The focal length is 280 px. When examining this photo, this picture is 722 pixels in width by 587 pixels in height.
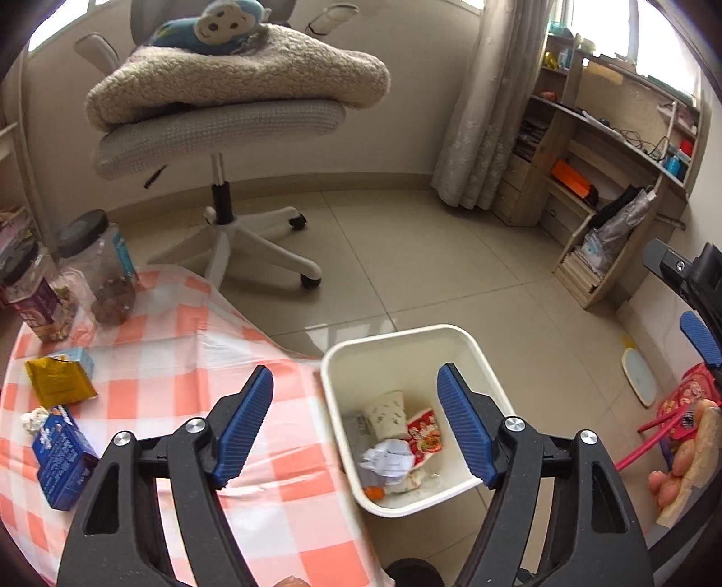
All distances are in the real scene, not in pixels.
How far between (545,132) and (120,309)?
1587 millimetres

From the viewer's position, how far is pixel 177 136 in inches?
11.04

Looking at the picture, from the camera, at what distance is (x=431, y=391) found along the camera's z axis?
1.553ft

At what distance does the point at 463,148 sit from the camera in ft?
3.31

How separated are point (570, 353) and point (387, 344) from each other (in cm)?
78.5

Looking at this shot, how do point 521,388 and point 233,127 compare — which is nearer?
point 233,127

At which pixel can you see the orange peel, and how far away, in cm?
[373,492], 40.2 cm

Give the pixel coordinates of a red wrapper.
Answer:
(424, 434)

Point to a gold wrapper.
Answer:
[59,384]

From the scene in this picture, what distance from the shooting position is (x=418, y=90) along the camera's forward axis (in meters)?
0.99

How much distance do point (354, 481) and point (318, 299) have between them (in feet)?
1.86

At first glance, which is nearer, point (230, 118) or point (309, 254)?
point (230, 118)

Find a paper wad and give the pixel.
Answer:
(32, 418)

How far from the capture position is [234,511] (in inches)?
7.69

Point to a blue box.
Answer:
(63, 456)

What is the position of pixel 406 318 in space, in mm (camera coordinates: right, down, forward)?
(140, 52, 758)

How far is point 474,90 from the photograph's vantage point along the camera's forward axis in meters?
0.83

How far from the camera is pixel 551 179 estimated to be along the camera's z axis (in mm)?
1065

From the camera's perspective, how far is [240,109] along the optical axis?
320mm

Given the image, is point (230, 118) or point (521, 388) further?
point (521, 388)

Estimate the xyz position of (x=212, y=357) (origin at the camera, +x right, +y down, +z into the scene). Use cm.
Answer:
(-17.6, 7.2, 30.5)

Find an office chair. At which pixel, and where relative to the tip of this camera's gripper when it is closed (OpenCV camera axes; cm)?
[217, 122], offset (-19.9, -28.8, 17.4)

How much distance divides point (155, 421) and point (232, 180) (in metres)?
1.09
